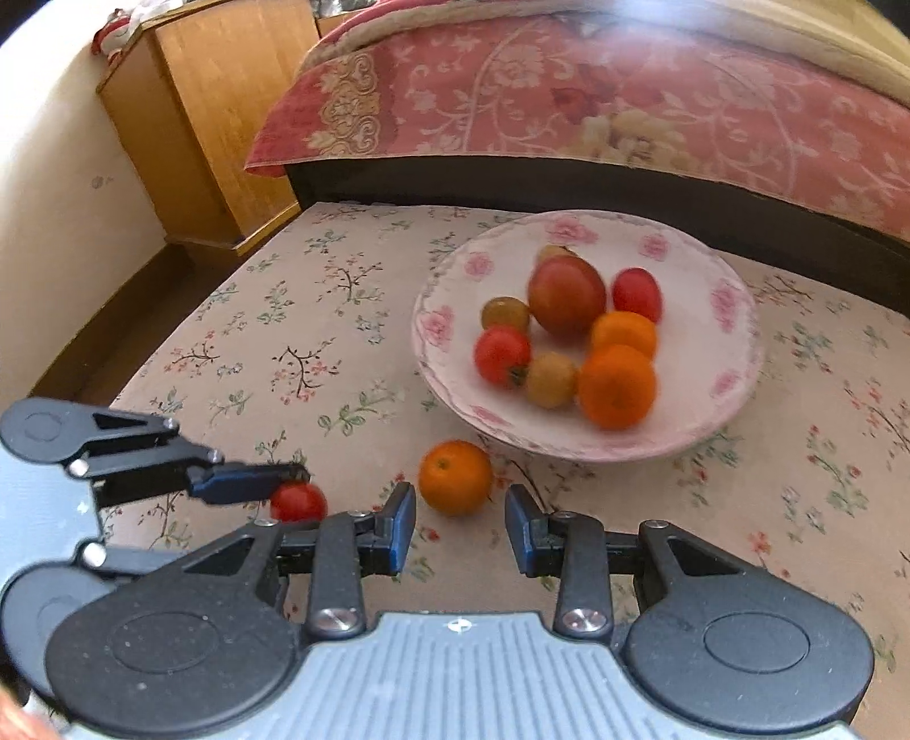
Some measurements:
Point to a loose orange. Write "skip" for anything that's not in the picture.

x=455, y=477

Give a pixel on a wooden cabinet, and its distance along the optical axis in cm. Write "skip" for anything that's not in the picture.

x=216, y=114, 54.1 centimeters

